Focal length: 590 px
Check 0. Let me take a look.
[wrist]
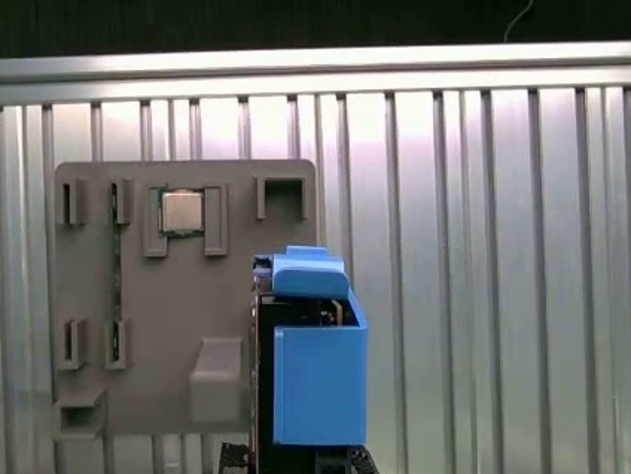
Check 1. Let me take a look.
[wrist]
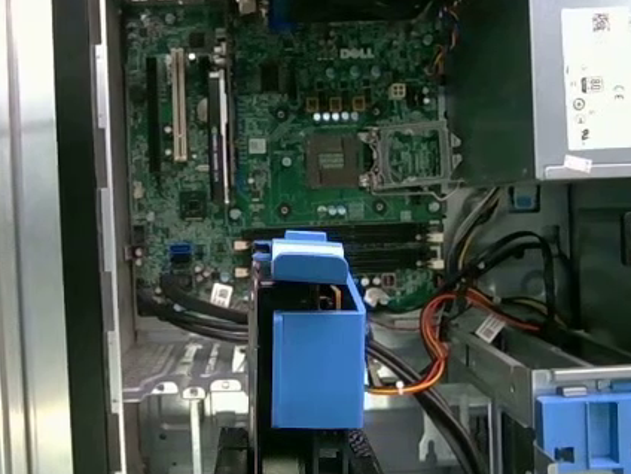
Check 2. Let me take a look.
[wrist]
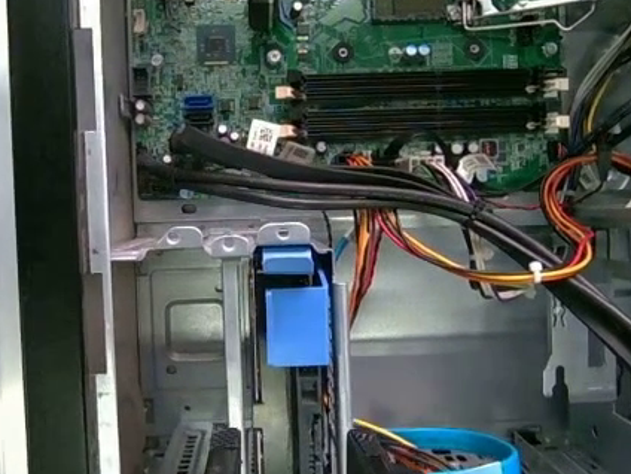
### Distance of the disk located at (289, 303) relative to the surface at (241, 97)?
My estimate is 16.9 cm.

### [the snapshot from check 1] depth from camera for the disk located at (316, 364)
Somewhere near 13.1 cm.

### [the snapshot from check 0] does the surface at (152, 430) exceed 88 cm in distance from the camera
no

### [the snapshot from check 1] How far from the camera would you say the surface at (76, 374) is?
Around 30.0 cm.

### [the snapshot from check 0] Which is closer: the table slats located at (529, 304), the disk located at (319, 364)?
The disk is nearer the lens.

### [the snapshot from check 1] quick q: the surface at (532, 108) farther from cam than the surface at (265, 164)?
no

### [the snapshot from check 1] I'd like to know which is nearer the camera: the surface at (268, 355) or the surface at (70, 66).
It's the surface at (268, 355).

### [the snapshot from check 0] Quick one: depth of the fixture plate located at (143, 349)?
Looks like 45.7 cm.

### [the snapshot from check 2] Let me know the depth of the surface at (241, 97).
Roughly 32.8 cm.

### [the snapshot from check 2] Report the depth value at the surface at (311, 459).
The surface at (311, 459) sits about 20.5 cm away.

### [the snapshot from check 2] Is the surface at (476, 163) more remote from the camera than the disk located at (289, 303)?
yes

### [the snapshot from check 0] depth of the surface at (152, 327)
About 45.7 cm.

